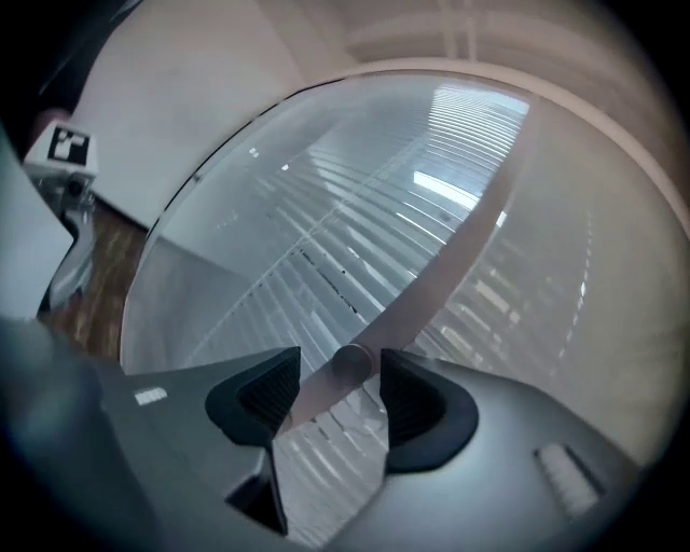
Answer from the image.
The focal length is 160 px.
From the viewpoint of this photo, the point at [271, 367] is 64mm away.
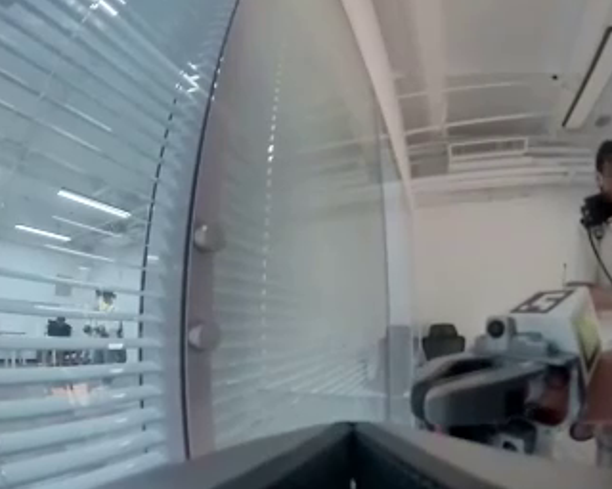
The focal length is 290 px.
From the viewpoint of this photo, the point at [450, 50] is 2041mm away.
